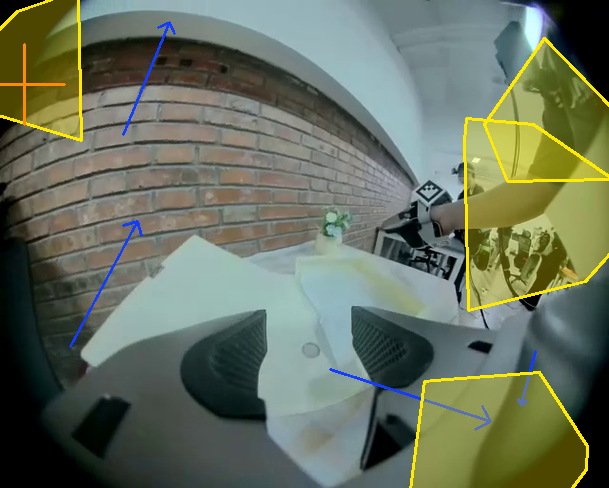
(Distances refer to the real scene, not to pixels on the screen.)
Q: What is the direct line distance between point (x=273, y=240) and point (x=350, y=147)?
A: 26.8 inches.
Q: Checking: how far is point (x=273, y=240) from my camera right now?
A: 21.7 inches.
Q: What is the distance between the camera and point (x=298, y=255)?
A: 21.6 inches.
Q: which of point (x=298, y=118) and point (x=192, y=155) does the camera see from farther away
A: Point (x=298, y=118).
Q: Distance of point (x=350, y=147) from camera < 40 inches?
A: Yes.
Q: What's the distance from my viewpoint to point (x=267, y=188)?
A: 18.7 inches.
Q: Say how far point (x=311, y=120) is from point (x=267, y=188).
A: 14.3 inches.
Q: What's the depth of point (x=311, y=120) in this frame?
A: 19.8 inches.
